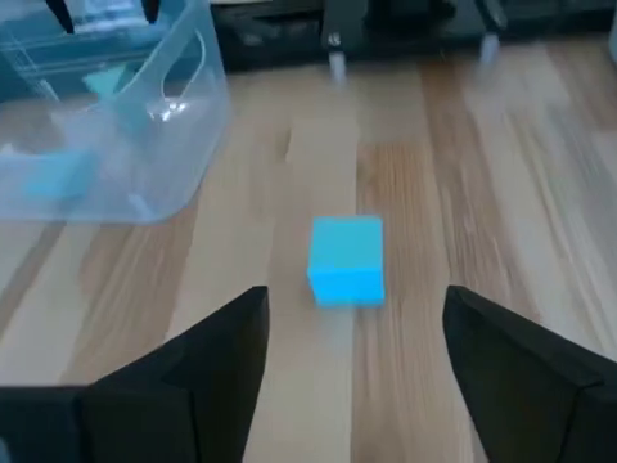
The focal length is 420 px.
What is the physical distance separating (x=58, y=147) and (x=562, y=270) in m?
0.345

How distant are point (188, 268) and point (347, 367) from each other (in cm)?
10.1

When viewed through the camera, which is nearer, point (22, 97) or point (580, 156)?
point (580, 156)

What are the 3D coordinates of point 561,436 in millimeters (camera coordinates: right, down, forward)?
(38, 31, 61)

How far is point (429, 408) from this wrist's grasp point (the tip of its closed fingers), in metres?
0.075

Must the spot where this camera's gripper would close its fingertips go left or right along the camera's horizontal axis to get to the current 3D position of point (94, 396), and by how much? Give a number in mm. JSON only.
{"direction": "left", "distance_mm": 32}

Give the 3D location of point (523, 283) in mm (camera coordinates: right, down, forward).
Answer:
(95, 23, 181)

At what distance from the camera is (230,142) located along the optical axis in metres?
0.286

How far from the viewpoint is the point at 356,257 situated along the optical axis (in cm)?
17.2

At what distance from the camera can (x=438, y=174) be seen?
231mm

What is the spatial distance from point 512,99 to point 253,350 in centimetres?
24.8

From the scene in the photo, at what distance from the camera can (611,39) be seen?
262mm

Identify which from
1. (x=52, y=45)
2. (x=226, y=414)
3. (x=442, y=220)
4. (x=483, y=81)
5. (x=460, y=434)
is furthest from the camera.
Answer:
(x=52, y=45)

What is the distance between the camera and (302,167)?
0.839 feet

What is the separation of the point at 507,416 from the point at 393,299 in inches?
4.44

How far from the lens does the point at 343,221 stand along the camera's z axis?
0.183 m

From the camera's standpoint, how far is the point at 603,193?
20.2cm

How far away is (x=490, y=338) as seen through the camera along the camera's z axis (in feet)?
0.265

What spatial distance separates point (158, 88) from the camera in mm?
213

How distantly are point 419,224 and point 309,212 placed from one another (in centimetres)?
6.0

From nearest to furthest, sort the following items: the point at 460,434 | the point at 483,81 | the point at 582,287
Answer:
the point at 460,434
the point at 582,287
the point at 483,81

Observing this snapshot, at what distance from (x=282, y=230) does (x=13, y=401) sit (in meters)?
0.192

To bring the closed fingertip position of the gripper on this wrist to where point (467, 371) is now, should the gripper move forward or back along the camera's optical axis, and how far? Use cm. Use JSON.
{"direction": "back", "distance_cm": 1.8}

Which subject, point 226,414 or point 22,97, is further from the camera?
point 22,97

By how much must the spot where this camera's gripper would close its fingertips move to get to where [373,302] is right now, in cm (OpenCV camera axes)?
(1.6, 1.3, 8.0)

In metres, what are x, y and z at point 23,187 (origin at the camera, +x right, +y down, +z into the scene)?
(-0.164, -0.025, 0.242)

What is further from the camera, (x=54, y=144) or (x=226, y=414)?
(x=54, y=144)
